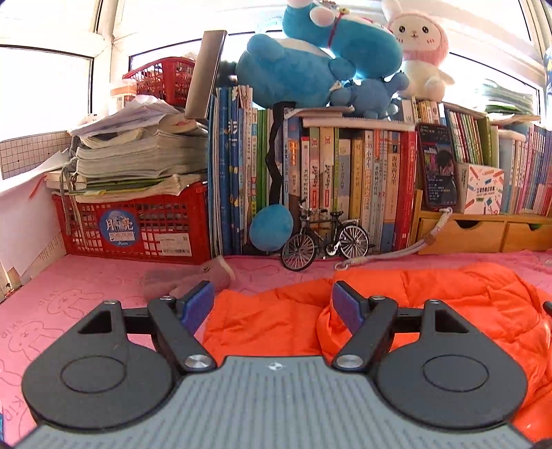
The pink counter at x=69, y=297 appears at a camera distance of 11.9 inches.
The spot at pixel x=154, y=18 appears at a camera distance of 18.4 inches.
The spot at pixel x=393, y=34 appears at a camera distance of 15.8 inches.
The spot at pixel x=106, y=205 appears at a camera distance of 16.3 inches.
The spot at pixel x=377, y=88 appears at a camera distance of 15.0 inches.
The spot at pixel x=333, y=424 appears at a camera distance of 1.5 inches.
